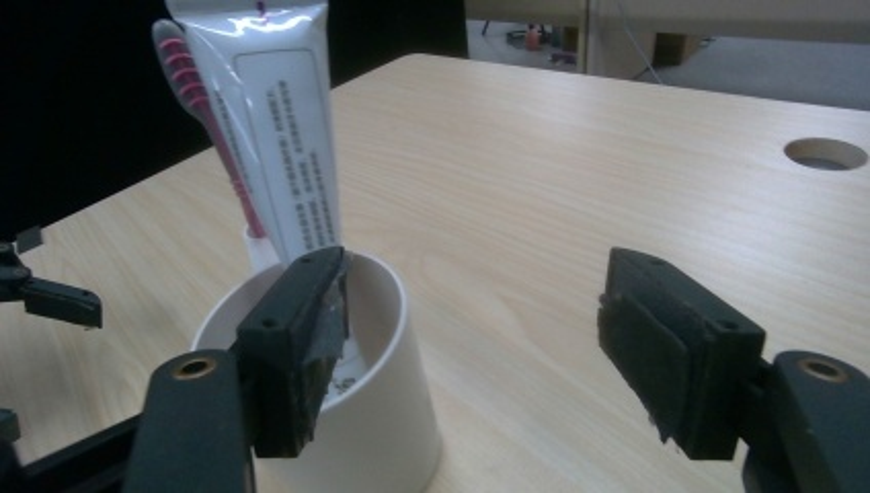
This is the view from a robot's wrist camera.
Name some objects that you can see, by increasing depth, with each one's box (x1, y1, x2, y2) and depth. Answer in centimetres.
1. white toothpaste tube: [166, 0, 341, 265]; 13.3 cm
2. white cup: [193, 255, 441, 493]; 15.0 cm

